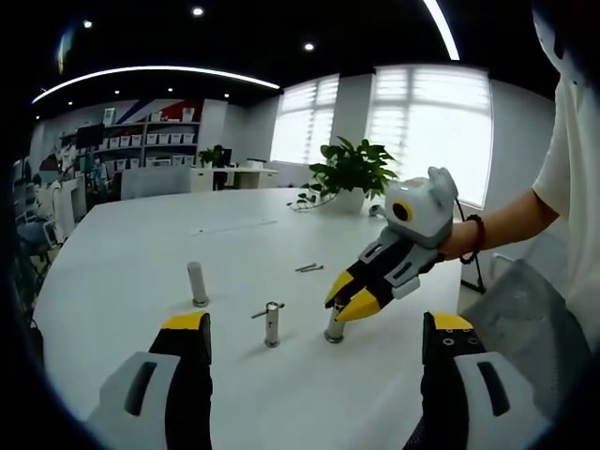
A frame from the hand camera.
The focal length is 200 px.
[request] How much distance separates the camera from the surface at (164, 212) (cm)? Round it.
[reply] 58 cm.
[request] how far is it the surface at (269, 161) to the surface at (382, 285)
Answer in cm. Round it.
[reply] 446 cm.
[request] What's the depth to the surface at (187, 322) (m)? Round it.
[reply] 0.08 m.
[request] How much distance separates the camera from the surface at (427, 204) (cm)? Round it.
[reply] 17 cm.
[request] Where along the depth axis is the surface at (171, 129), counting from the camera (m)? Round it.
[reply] 3.55 m.
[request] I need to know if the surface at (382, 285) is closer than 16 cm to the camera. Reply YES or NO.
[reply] NO.
